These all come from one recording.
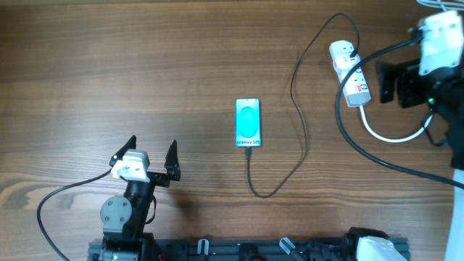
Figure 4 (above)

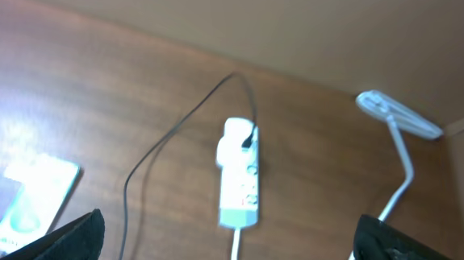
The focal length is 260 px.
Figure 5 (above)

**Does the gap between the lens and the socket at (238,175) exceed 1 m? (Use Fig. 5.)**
No.

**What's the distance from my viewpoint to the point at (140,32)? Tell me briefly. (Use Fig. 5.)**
Close to 0.617 m.

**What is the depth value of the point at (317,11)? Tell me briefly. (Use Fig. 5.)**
Looks like 0.479 m.

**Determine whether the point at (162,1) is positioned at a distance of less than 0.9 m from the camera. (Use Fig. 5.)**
Yes.

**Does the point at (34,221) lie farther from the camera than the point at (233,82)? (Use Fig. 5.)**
No.

